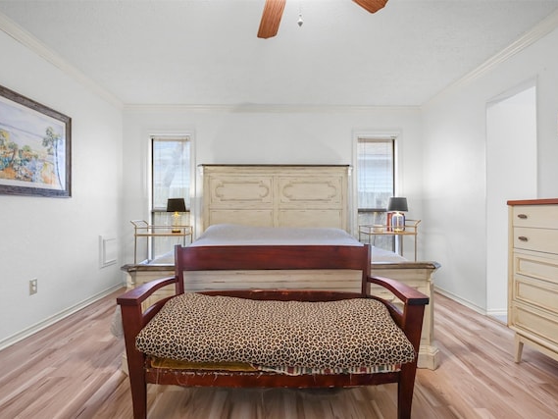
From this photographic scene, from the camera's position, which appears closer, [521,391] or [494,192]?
[521,391]

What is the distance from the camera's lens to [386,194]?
401cm

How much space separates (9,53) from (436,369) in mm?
4013

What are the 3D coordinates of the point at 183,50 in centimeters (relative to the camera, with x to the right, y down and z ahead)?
(-88, -147, 246)

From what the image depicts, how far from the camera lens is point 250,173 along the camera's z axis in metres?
3.62

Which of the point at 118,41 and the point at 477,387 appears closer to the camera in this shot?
the point at 477,387

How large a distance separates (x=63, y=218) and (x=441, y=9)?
3.81 metres

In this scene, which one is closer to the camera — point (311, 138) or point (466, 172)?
point (466, 172)

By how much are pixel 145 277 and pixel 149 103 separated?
2.89 meters

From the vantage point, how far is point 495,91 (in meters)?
2.74

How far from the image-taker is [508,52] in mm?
2541

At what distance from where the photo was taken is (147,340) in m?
1.14

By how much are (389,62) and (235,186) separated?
2.25m

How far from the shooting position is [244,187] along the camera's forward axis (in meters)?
3.61

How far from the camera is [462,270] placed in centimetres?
314

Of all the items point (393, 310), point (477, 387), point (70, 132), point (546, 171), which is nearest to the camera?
point (393, 310)

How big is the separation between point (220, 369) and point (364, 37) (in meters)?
2.64

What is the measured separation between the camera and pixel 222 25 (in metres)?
2.13

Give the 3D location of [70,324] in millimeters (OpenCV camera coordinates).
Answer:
(-1966, 1081, 2471)

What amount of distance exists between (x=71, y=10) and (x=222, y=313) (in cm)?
247

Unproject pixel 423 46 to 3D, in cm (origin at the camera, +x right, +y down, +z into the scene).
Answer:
(131, -148, 247)

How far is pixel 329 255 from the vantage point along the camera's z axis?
1.66m

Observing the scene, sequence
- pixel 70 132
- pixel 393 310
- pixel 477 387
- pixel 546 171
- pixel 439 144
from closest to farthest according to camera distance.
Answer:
1. pixel 393 310
2. pixel 477 387
3. pixel 546 171
4. pixel 70 132
5. pixel 439 144
